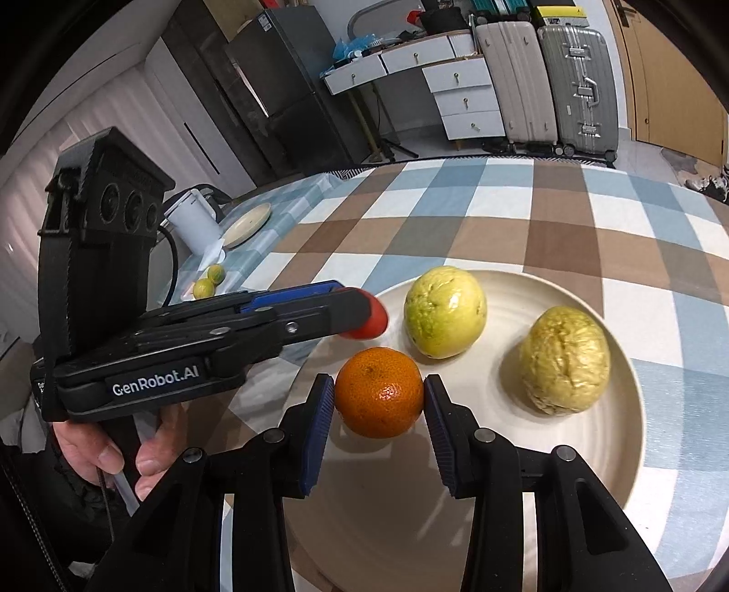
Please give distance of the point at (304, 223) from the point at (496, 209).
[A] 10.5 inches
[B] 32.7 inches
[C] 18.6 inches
A
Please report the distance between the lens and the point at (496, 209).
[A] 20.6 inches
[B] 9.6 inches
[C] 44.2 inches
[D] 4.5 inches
B
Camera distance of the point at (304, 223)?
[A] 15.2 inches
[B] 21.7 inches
A
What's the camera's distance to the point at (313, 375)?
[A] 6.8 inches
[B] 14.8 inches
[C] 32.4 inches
A
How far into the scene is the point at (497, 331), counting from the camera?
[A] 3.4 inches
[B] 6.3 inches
B
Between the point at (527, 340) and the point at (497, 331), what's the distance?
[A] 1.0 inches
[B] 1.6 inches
B
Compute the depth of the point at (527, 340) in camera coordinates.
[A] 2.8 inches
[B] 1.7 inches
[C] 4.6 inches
C
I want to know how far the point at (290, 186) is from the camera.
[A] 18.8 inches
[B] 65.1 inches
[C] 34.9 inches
C
